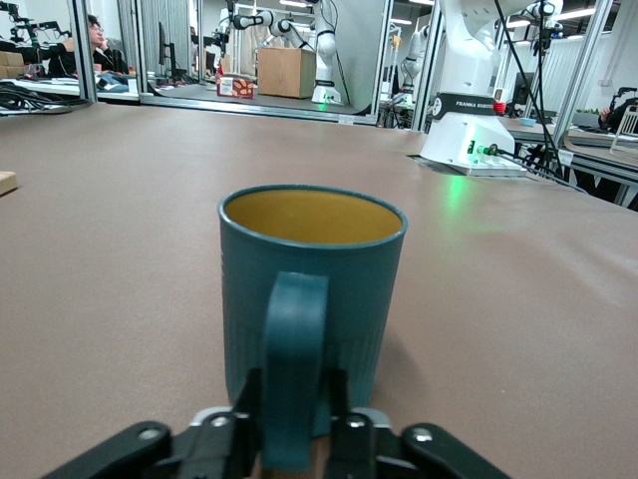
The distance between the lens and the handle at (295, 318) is 12 centimeters.
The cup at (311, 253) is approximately 7 centimeters in width.
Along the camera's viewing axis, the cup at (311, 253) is 13 centimeters out.
